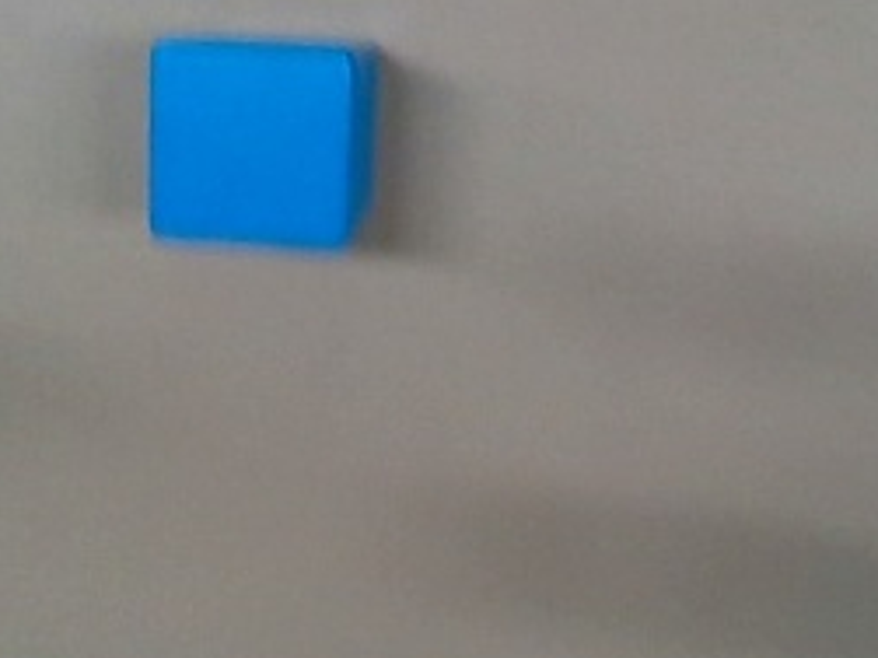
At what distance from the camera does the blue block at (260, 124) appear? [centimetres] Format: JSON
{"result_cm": 32.4}
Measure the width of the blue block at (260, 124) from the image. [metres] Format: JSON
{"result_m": 0.053}
